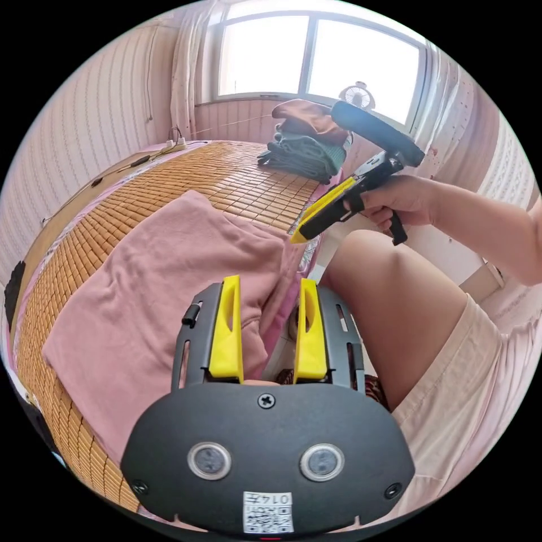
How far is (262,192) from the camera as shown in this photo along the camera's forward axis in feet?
1.302

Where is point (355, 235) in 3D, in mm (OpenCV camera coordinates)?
(154, -76, 263)

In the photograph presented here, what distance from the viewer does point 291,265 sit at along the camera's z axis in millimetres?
257

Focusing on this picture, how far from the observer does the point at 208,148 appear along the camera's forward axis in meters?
0.707

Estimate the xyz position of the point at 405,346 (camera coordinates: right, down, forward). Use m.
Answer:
(0.159, 0.083, 0.138)

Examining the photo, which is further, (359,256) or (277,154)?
(277,154)

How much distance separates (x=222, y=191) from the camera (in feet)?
1.281

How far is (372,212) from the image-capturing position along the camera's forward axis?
0.167 metres

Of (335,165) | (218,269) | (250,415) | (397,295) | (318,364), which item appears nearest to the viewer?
(250,415)

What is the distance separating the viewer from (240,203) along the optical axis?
35.5 cm

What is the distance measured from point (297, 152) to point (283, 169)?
84 mm

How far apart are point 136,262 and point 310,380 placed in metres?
0.318

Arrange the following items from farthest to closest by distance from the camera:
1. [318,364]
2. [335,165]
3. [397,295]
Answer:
[335,165]
[397,295]
[318,364]

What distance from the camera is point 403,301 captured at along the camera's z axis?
15.8 centimetres

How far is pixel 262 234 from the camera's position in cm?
27.8

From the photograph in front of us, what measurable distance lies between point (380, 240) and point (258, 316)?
0.764 feet

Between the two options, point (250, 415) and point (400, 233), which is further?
point (400, 233)

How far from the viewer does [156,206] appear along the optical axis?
13.63 inches

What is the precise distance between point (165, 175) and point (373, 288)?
77.6 centimetres

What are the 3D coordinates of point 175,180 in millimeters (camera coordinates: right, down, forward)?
(-347, -347, 446)

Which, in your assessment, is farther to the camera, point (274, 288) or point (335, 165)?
point (335, 165)

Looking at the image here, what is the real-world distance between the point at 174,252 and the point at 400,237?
13.73 inches

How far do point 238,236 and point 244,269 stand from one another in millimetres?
70
